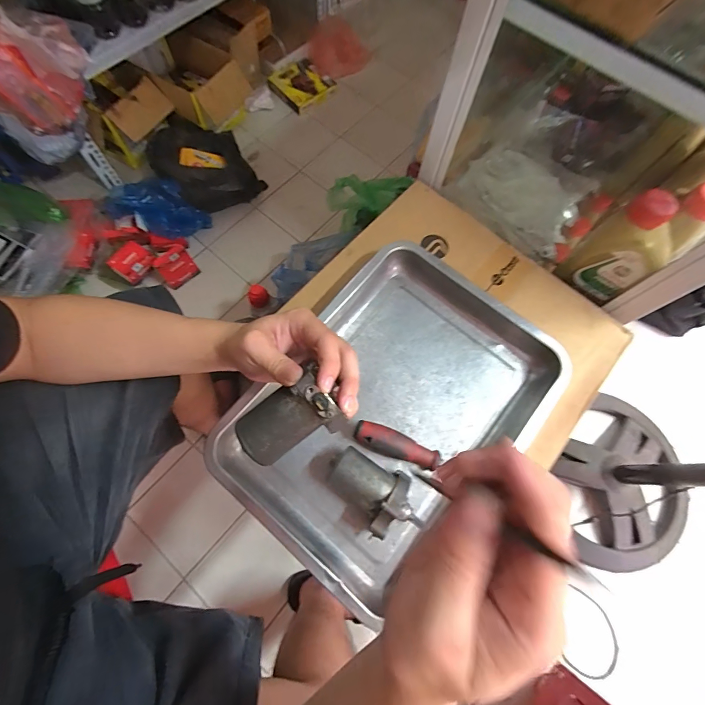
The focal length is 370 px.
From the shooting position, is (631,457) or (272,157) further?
(272,157)

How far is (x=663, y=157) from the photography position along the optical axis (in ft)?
1.929

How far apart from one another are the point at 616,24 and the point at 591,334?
0.350 meters

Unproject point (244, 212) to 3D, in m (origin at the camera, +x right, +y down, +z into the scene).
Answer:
(-0.336, -0.435, 1.113)

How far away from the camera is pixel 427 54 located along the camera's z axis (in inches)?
49.23

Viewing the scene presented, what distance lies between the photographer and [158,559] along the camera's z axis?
81.1 cm

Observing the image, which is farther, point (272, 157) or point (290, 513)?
point (272, 157)

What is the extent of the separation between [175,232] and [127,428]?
0.733 m

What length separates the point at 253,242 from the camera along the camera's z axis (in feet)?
3.572

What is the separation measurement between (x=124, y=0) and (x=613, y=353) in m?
1.255

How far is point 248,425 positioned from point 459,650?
21.2 cm

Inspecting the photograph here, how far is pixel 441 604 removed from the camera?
170 mm

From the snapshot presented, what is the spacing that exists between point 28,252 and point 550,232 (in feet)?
3.754

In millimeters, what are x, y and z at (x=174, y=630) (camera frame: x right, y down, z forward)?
(-198, 307, 411)

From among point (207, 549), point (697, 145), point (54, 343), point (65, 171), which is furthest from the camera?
point (65, 171)

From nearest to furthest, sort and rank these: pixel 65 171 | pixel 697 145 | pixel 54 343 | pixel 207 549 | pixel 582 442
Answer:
pixel 54 343, pixel 697 145, pixel 207 549, pixel 582 442, pixel 65 171

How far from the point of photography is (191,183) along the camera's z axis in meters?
0.964

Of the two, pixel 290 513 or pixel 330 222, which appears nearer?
pixel 290 513

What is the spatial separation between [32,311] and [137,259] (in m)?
0.677

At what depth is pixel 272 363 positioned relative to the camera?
12.16 inches

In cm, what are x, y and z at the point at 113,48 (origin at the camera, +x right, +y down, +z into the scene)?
(-57.3, -72.9, 83.9)

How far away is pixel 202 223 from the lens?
995mm

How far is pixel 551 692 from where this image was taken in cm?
72.7
